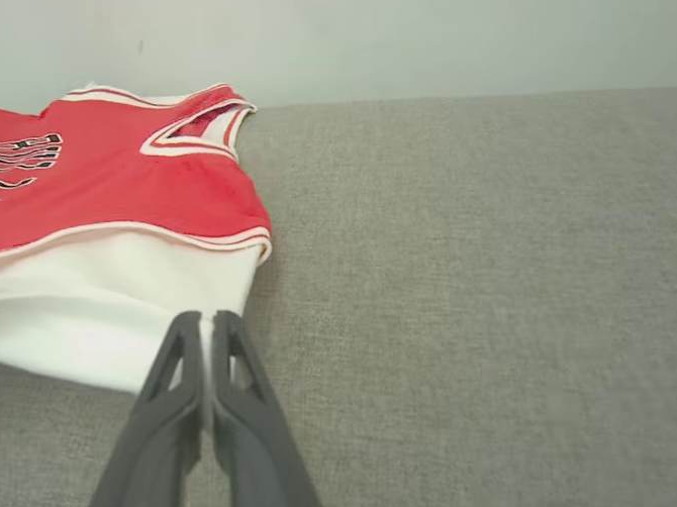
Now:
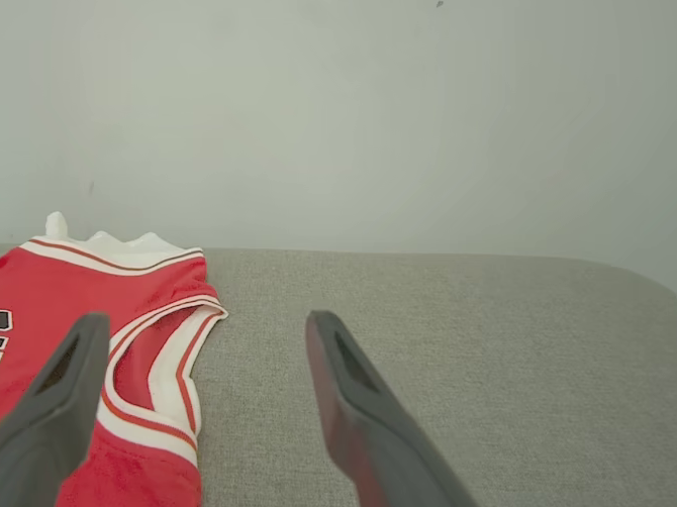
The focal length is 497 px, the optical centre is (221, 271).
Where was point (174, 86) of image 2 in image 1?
out of view
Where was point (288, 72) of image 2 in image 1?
out of view
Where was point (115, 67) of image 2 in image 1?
out of view
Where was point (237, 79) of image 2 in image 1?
out of view
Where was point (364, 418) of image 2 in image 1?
on the gripper
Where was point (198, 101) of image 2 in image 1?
out of view
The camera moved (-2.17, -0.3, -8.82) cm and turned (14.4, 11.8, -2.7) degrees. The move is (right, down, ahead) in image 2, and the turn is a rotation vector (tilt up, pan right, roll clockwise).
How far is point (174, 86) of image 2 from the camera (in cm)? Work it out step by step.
Match in image 1: out of view, so can't triangulate
Depth by eye ≈ 54.0 cm
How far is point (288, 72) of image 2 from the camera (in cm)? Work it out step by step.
Match in image 1: out of view, so can't triangulate
Depth by eye ≈ 52.5 cm
